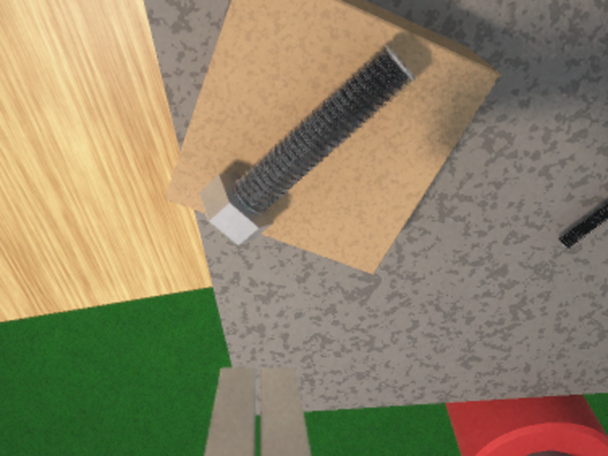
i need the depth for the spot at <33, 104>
About 23.0 centimetres

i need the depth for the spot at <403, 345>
About 30.9 centimetres

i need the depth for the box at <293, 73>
About 18.3 centimetres

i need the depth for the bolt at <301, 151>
About 17.9 centimetres

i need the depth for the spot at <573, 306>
About 29.5 centimetres

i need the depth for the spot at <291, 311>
About 29.4 centimetres

